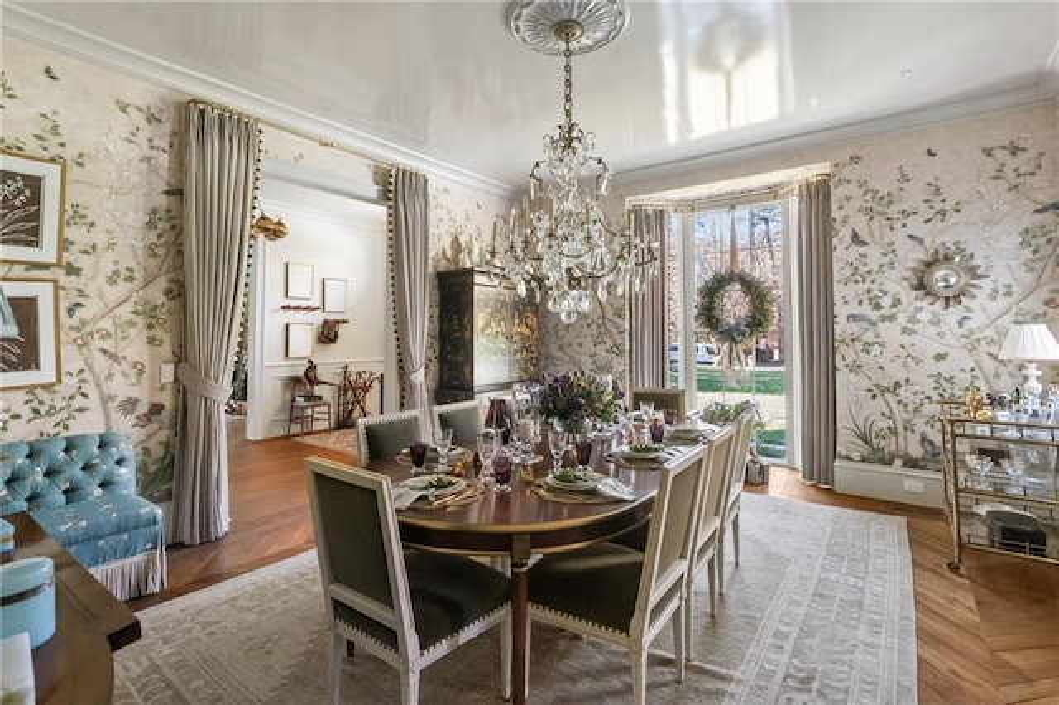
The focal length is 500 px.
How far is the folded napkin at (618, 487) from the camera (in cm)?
193.2
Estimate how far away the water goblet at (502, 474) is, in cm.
200.2
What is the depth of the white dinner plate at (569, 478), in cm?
194.9
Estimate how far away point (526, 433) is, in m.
2.510
